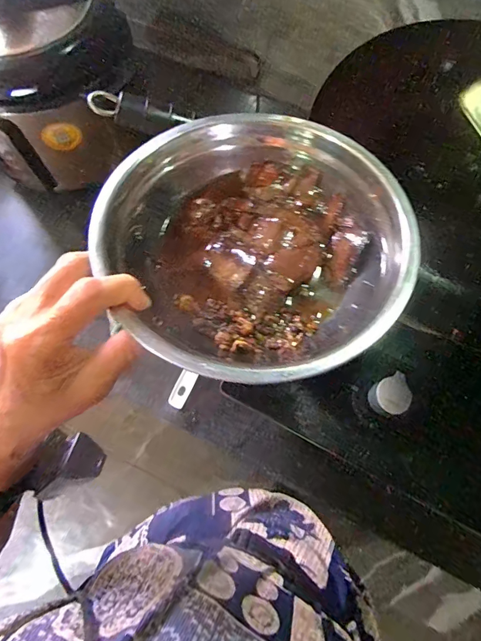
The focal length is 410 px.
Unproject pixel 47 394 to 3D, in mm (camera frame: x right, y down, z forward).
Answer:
(-103, 37, 234)

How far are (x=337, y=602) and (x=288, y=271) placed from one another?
11.87 inches

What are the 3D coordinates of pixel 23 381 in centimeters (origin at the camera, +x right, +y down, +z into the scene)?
(-11.4, 2.9, 22.9)

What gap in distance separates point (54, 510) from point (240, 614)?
3.565 feet

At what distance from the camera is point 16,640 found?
26.1cm

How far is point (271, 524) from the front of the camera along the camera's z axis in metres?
0.44

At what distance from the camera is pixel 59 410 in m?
0.24

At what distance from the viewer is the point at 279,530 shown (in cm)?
43.6

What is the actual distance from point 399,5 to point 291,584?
0.71 metres

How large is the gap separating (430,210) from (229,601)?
472 mm

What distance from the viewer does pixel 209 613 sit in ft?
0.91

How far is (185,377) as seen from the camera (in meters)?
0.58

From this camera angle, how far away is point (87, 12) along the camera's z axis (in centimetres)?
47.5

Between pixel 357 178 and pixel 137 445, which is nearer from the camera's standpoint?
pixel 357 178

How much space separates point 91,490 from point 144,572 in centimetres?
104.0

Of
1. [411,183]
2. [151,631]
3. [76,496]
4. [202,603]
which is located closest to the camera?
[151,631]

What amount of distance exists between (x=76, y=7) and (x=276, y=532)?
641 millimetres

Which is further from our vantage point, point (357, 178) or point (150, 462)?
point (150, 462)

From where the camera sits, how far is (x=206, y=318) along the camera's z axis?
0.962 ft

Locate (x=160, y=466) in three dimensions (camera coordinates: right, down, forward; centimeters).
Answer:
(-23.0, 40.7, 128.0)

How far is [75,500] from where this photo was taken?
123.0 cm

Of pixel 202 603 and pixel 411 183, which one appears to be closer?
pixel 202 603

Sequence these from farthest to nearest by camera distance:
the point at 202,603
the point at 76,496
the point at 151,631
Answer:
the point at 76,496, the point at 202,603, the point at 151,631
